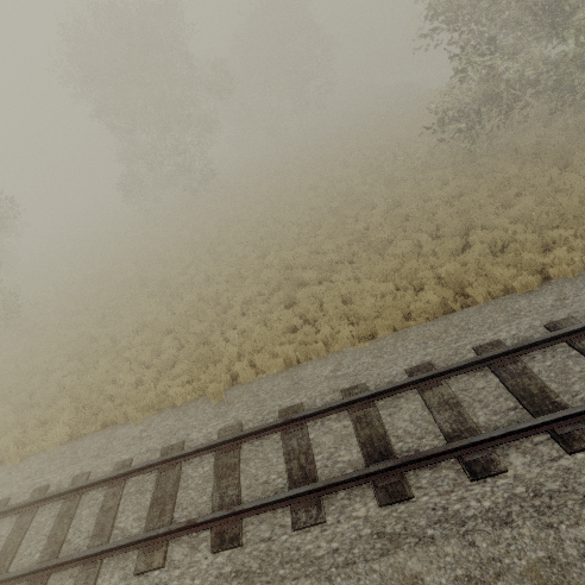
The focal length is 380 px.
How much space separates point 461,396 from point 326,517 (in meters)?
3.19

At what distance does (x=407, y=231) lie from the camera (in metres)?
14.5

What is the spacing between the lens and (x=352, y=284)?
11.6 m

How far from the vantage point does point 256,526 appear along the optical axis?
6331 millimetres

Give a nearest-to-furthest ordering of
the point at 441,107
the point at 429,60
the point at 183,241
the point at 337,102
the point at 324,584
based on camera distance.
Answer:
1. the point at 324,584
2. the point at 441,107
3. the point at 183,241
4. the point at 337,102
5. the point at 429,60

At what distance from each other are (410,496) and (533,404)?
2540 millimetres

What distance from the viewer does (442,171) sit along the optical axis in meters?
17.8

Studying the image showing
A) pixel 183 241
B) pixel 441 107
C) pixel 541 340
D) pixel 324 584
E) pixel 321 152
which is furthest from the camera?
pixel 321 152

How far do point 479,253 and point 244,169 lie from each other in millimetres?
27817

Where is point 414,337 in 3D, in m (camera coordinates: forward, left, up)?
(9.12, -2.76, -1.00)

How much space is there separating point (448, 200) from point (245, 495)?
1308 cm

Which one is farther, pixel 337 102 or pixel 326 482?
pixel 337 102

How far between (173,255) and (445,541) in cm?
1842

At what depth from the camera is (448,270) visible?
36.0ft

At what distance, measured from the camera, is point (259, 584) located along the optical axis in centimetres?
573

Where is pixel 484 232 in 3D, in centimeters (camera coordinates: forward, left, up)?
(1222, -582, 188)

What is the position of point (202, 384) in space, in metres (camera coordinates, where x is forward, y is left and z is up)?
(10.47, 2.53, -2.54)

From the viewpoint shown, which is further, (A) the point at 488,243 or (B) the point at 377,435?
(A) the point at 488,243

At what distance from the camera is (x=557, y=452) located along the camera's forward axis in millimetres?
5956

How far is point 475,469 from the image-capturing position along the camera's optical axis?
19.8ft

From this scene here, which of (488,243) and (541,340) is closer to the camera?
(541,340)
